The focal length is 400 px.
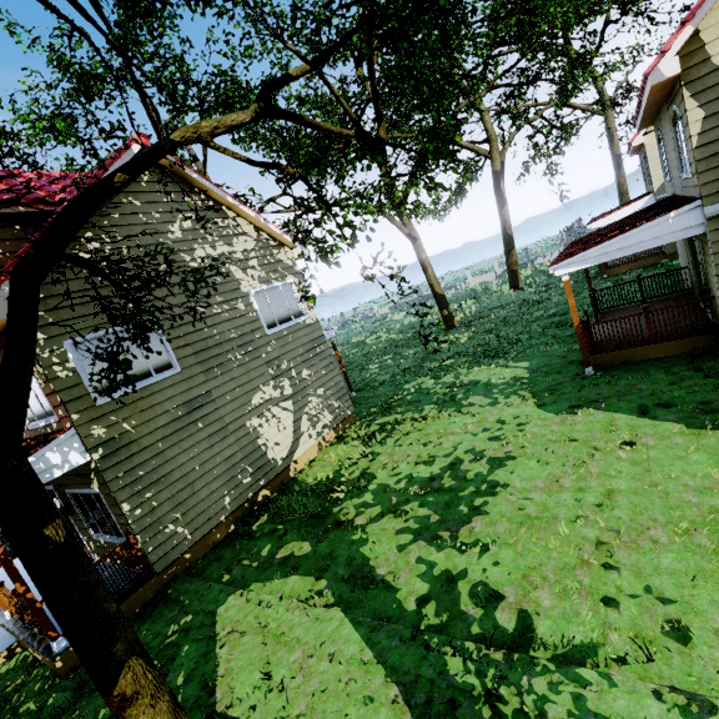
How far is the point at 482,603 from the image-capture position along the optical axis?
517 centimetres

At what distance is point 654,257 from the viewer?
2191 cm

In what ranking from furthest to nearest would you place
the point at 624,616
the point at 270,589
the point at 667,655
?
1. the point at 270,589
2. the point at 624,616
3. the point at 667,655

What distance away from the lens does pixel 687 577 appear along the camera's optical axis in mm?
4440

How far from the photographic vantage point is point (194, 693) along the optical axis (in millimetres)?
5447

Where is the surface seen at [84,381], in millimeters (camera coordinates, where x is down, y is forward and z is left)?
(460, 8034, 5513)

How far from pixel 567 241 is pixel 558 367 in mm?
38417

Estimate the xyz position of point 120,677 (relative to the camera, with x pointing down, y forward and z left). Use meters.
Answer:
(3.11, 3.79, 2.34)

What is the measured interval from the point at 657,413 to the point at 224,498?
32.4 feet

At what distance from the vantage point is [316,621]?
5.88m

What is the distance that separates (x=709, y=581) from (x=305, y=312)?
11.6 m

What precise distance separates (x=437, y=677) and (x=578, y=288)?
22.7m

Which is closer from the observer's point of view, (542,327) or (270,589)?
(270,589)

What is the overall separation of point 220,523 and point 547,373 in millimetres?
10166

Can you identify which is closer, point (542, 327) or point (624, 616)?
point (624, 616)

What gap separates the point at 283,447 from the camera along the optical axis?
1168 centimetres

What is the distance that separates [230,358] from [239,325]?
105 centimetres

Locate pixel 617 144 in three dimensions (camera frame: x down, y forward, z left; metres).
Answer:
(-21.77, 41.37, -26.20)

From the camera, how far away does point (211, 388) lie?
1024cm

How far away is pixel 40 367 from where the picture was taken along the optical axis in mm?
7546

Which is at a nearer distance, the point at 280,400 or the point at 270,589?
the point at 270,589

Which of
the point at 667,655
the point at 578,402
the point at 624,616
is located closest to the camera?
the point at 667,655

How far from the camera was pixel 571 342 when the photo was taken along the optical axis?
560 inches
